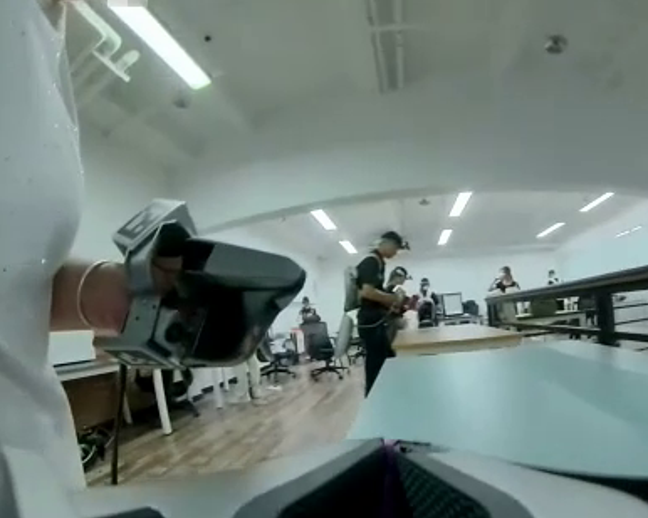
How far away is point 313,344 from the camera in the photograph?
13.249 ft

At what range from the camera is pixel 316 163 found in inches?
110.25

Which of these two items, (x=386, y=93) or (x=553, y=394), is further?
(x=386, y=93)

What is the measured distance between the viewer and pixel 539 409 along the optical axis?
0.270 metres

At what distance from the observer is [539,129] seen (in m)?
2.059

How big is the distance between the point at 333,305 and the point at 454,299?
8.348ft

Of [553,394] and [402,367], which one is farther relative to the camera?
[402,367]

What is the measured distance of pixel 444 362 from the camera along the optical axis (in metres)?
0.717

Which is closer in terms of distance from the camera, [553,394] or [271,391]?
[553,394]

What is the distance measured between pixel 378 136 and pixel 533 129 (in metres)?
1.699

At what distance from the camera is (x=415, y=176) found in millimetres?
2450

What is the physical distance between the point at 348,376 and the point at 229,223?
2822 mm

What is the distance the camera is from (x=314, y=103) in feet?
9.607

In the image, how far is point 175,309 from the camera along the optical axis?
20.6 centimetres

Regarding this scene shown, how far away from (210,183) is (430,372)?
11.192 ft

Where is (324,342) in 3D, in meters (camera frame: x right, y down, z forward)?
(-0.018, 1.390, 4.100)

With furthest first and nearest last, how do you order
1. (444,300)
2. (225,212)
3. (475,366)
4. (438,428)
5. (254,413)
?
(444,300)
(225,212)
(254,413)
(475,366)
(438,428)

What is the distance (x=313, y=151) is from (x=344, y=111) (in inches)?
23.30

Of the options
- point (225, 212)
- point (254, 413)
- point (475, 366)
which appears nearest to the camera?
point (475, 366)

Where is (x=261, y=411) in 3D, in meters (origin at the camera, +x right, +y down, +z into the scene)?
(-0.763, 1.623, 2.488)

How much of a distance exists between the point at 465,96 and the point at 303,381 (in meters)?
4.431

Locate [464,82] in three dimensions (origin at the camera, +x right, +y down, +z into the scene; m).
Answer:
(1.429, -2.085, 2.380)

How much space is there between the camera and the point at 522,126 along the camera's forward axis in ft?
6.982
